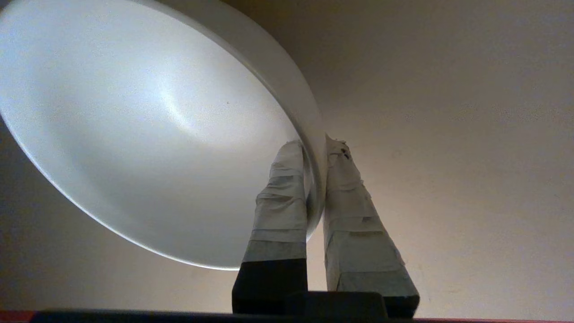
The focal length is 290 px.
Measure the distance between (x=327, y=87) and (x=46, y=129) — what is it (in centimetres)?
22.9

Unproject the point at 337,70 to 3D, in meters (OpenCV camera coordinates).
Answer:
(0.046, -0.087, 0.274)

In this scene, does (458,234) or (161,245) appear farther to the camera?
(458,234)

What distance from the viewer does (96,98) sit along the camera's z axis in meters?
0.21

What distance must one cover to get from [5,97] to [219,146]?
5.36 inches

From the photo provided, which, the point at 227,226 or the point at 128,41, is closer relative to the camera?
the point at 128,41

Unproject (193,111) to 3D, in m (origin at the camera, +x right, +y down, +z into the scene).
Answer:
(-0.075, -0.040, 0.228)

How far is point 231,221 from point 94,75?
143 millimetres

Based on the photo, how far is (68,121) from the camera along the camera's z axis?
0.21 meters

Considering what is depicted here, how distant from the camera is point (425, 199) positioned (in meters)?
0.29

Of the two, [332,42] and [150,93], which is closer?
[150,93]

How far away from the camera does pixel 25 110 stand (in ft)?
0.62

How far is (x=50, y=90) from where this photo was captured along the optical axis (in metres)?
0.19

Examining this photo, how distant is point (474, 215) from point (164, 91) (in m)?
0.30

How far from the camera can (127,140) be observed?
0.23m

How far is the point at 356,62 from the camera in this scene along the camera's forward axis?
10.68 inches

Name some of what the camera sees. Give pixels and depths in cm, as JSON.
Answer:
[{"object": "dish", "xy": [148, 130], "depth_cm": 23.1}]

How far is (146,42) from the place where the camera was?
0.611 ft
